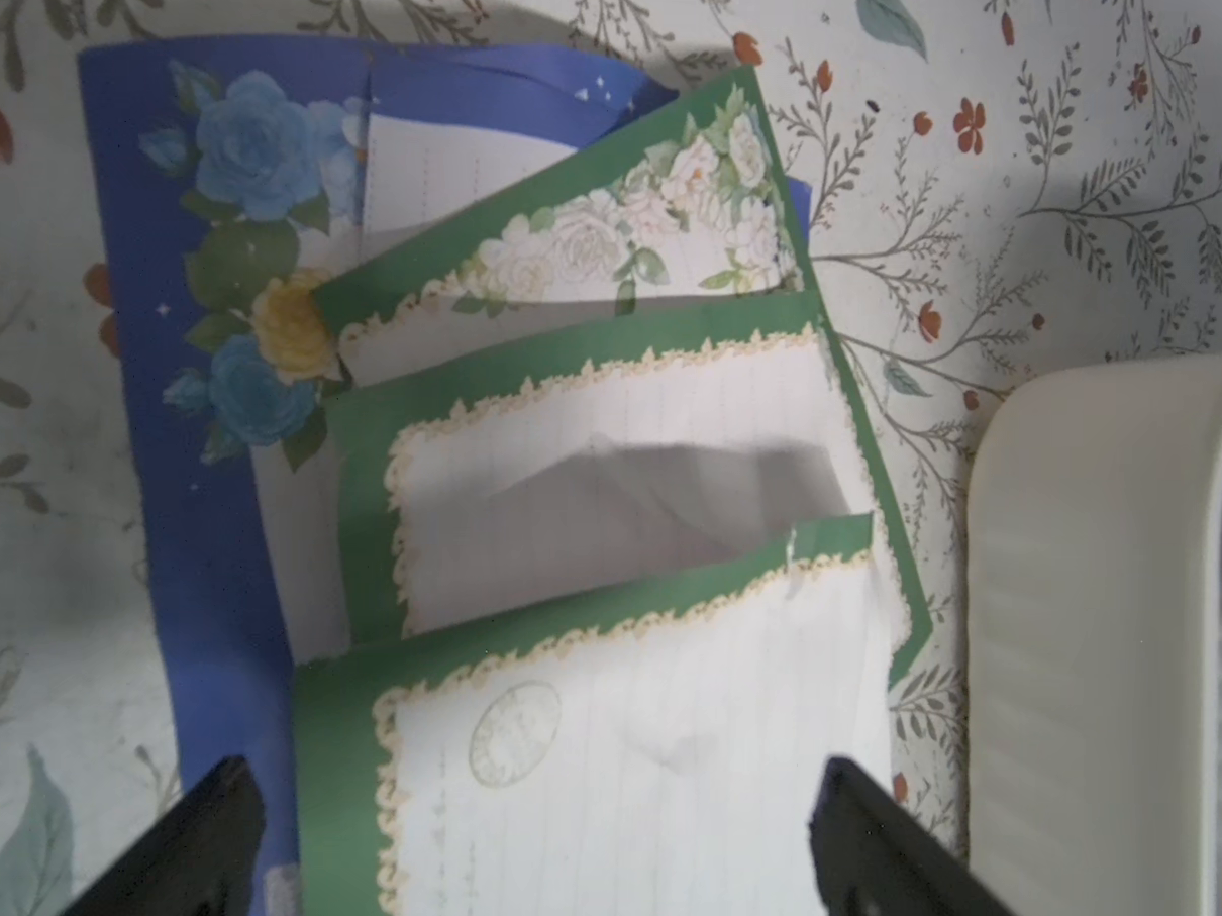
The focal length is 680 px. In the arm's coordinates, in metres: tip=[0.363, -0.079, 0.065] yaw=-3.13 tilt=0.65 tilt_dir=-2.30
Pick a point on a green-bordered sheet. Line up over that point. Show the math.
Green-bordered sheet: at (651, 219)
Going straight down, the gripper lands at: (466, 715)
Error right in the picture ≈ 0.045 m
Error up in the picture ≈ 0.086 m
Picture right, in the arm's axes = (cos(yaw), sin(yaw)) = (cos(-3.13), sin(-3.13)) = (-1.000, -0.012)
Picture up, in the arm's axes = (-sin(yaw), cos(yaw)) = (0.012, -1.000)
Move = error right × picture right + error up × picture up = 0.045 × (-1.000, -0.012) + 0.086 × (0.012, -1.000) = (-0.044, -0.087) m
Goal = tip + move = (0.363, -0.079) + (-0.044, -0.087) = (0.319, -0.166) m
Distance to move = √((-0.044)² + (-0.087)²) = 0.097 m
Lined up before moving (within 0.02 m)? 0.097 ≥ 0.02, so no
